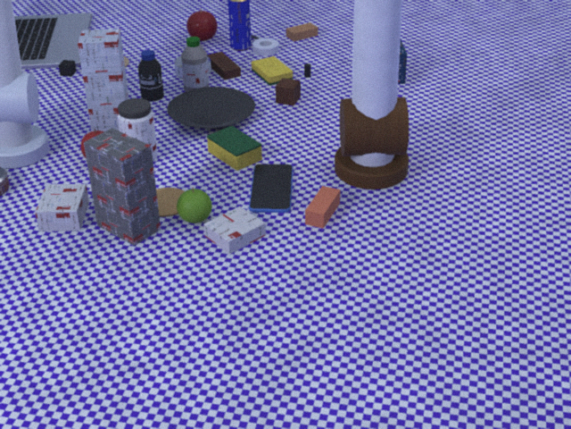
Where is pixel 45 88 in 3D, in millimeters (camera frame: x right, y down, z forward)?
(-557, -294, 2045)

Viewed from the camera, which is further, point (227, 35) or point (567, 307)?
point (227, 35)

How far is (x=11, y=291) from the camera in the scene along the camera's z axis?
4.710 feet

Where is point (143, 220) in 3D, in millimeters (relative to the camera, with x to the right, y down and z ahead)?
(-247, 10, 1527)

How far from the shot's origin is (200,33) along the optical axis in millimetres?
2213

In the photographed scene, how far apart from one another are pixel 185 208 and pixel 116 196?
0.414 feet

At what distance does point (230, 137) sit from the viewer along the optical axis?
176.6cm

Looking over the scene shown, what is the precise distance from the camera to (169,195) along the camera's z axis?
1.658 m

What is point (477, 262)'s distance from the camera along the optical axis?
1483mm

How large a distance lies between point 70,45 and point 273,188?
84.4 centimetres

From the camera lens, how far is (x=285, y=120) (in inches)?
74.87

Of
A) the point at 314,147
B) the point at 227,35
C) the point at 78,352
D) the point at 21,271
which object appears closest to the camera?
the point at 78,352

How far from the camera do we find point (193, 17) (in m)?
2.213

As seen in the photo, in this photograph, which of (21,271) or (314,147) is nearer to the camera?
(21,271)

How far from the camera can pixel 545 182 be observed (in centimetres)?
168.3

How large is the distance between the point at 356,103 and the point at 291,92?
0.342 metres

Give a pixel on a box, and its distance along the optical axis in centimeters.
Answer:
(62, 207), 155.9 centimeters

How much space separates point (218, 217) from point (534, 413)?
0.635m
